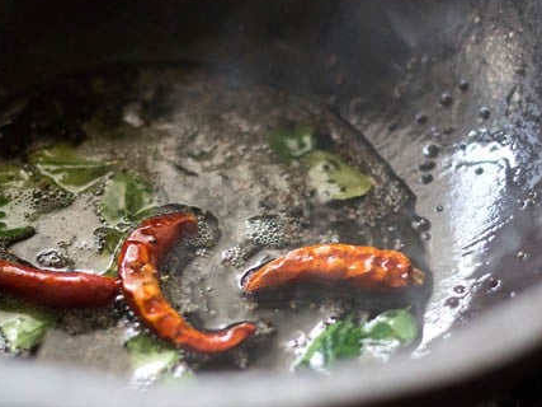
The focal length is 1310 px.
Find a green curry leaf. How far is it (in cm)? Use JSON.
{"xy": [69, 167], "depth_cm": 41.3}
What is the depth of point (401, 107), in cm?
43.2
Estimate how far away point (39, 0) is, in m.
0.443
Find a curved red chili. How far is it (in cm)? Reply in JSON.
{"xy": [338, 269], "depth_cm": 37.6}
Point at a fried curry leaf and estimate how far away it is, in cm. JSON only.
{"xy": [361, 338], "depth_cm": 36.5}
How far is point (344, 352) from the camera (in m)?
0.360
